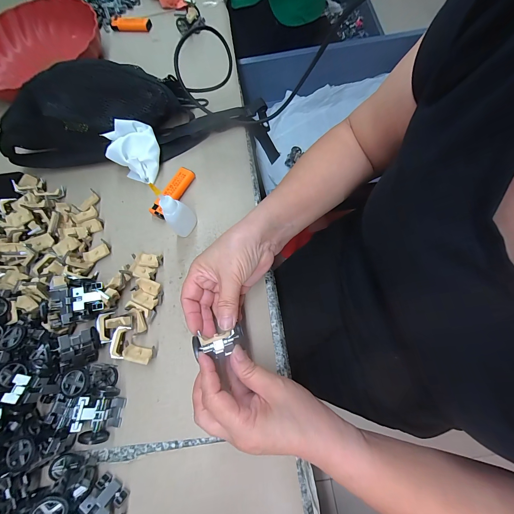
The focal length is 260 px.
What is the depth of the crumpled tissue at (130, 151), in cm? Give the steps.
Endpoints: (133, 120), (134, 180)
Real span ≈ 8.6 cm
Span in pixels = √((134 − 133)² + (180 − 120)²) = 60 px
Distance = focal length × real span / span in pixels = 260 × 8.6 / 60 = 37.3 cm
